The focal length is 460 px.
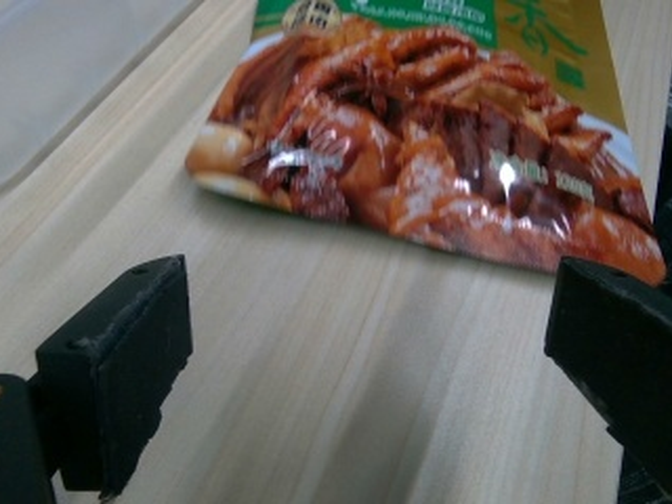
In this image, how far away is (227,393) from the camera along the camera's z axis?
12.8cm

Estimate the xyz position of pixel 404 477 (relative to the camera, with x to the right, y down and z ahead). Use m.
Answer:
(0.019, 0.062, 0.125)

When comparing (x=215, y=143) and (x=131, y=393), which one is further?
(x=215, y=143)

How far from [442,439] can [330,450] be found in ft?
0.107

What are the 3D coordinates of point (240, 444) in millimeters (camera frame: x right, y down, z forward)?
(-26, 52, 123)

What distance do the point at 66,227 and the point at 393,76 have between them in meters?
0.123

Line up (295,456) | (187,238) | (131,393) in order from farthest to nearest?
(187,238)
(295,456)
(131,393)

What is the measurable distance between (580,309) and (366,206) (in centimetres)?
7.9

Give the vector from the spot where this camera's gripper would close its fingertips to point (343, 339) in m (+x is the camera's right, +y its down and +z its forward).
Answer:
(-0.006, 0.019, 0.026)

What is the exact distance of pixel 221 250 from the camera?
146mm

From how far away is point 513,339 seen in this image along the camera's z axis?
14.8cm

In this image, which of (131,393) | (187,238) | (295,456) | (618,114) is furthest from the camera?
(618,114)

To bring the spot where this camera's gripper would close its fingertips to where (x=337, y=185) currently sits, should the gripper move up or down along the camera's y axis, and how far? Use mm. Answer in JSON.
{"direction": "up", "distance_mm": 29}

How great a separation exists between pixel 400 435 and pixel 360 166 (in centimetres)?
8.4

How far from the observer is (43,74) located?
0.129 m

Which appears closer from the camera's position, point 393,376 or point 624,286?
point 624,286

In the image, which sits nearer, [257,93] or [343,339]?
[343,339]

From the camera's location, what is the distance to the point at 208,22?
19.0 centimetres

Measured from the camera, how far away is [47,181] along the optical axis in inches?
5.82

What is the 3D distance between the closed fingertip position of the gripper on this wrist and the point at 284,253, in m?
0.044

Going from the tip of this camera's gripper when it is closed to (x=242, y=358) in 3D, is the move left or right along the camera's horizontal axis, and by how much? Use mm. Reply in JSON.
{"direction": "left", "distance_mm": 35}

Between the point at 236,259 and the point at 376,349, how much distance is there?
53 millimetres

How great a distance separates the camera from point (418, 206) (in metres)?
0.152

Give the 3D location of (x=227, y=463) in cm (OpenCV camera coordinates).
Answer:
(-2.9, 5.6, 12.1)

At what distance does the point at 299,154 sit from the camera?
0.497ft

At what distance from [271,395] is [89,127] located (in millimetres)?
114

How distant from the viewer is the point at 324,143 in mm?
153
